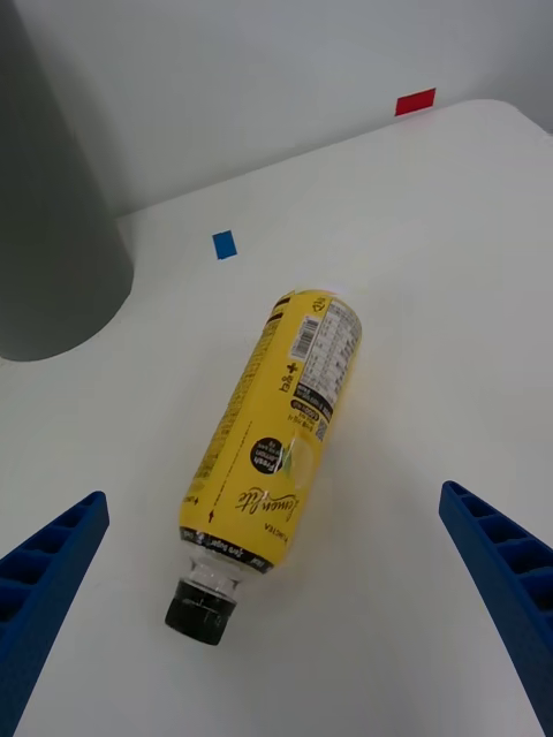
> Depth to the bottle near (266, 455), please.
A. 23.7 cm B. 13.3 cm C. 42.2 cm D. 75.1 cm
A
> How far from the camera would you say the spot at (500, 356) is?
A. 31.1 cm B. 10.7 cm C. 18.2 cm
A
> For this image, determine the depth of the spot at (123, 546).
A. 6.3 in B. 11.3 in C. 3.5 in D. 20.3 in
B
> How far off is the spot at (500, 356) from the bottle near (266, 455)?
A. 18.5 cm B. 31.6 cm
A
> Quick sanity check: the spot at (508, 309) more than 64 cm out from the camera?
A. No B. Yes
A
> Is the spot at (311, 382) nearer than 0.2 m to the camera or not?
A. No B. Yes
A
